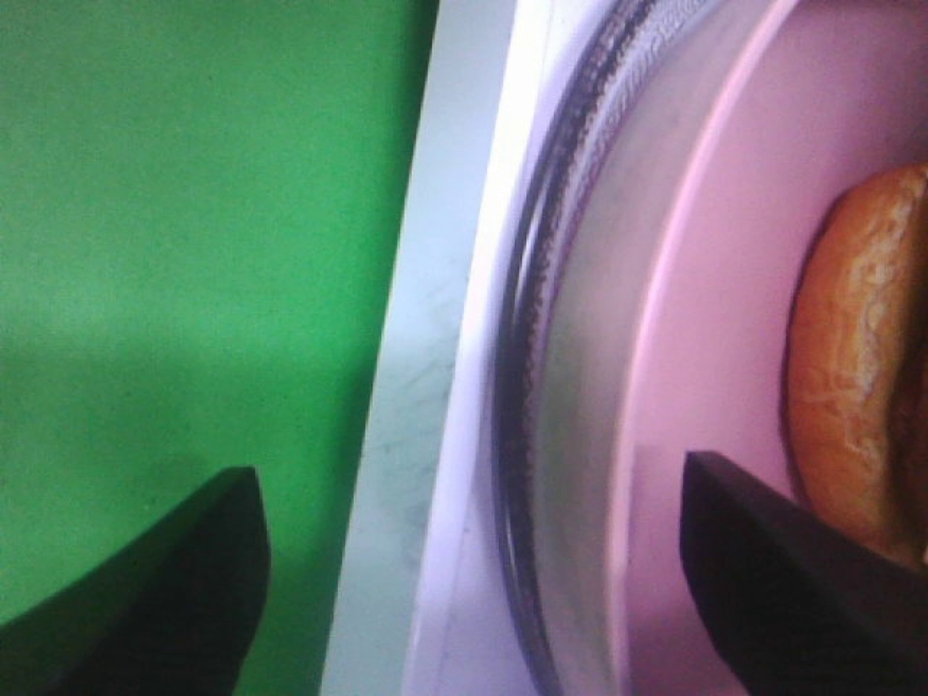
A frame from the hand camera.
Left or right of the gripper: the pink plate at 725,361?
Right
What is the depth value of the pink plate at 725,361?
About 6.5 in
